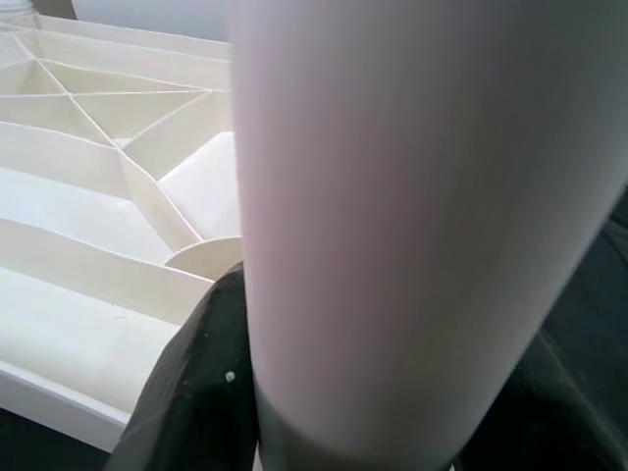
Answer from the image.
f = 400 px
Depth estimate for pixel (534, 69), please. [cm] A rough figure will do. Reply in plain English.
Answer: From the lens, pixel (534, 69) is about 4cm away.
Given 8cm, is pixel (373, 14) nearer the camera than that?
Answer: Yes
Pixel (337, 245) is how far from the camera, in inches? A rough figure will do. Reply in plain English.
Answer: Pixel (337, 245) lies at roughly 2in from the camera.
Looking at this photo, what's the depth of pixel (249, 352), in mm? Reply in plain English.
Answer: Pixel (249, 352) appears at a camera distance of 60mm.
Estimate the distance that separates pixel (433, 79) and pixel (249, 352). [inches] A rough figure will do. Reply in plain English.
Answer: The real-world distance between pixel (433, 79) and pixel (249, 352) is approximately 2in.
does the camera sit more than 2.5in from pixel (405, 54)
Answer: No
